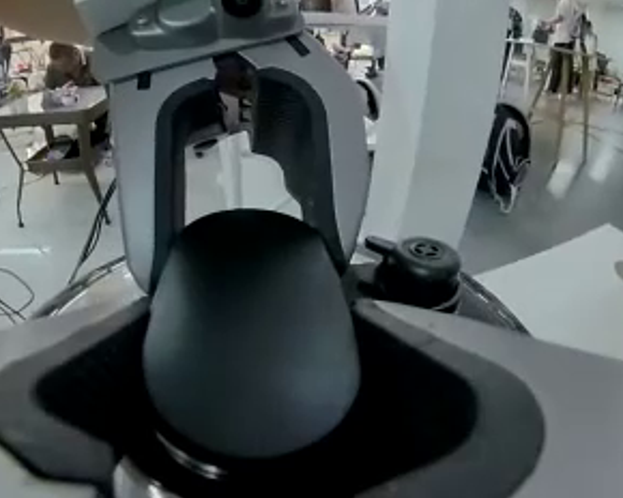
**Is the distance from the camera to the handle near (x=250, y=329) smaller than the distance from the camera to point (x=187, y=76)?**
yes

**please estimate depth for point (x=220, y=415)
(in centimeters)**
From the lens, point (x=220, y=415) is about 7.7 centimeters away.

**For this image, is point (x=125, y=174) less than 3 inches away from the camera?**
no

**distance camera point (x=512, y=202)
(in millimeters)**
Looking through the camera, point (x=512, y=202) is about 1329 millimeters away.

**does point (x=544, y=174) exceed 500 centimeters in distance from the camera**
no

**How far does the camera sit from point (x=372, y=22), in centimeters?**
Point (x=372, y=22) appears at a camera distance of 83.2 centimeters.

